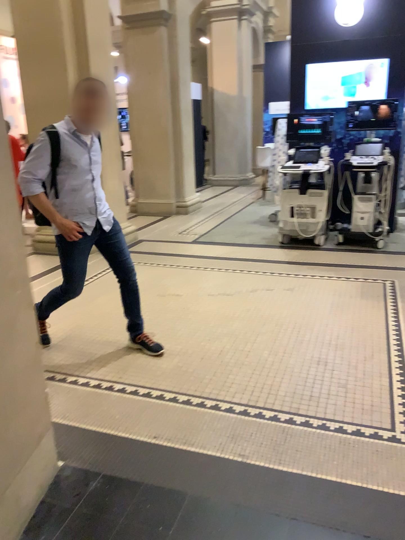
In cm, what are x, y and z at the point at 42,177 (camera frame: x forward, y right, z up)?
(256, -90, 49)

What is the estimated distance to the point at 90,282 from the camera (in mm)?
4461

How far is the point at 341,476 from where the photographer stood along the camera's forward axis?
187cm

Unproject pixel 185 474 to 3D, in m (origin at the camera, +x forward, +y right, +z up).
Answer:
(1.90, -0.07, -0.89)

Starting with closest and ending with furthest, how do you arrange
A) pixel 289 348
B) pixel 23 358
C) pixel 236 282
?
pixel 23 358, pixel 289 348, pixel 236 282

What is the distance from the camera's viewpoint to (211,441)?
212cm

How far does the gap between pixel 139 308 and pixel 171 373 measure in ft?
3.68

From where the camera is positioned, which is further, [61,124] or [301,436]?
[61,124]

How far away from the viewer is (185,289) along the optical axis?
4188 millimetres

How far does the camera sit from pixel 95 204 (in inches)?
110

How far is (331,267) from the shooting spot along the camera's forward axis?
461 cm

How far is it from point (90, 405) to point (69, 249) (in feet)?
3.01

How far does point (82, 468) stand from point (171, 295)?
217 cm

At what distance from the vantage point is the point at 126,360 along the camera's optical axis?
2881mm

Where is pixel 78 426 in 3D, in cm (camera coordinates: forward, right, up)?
(225, -62, -81)

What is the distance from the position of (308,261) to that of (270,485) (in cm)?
322

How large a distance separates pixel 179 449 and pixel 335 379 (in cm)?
102

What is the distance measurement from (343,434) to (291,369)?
62 centimetres

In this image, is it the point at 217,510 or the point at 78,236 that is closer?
the point at 217,510

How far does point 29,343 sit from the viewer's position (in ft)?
5.55

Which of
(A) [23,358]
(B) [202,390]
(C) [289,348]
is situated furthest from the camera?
(C) [289,348]

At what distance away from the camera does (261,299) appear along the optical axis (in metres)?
3.90

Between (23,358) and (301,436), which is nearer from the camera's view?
(23,358)
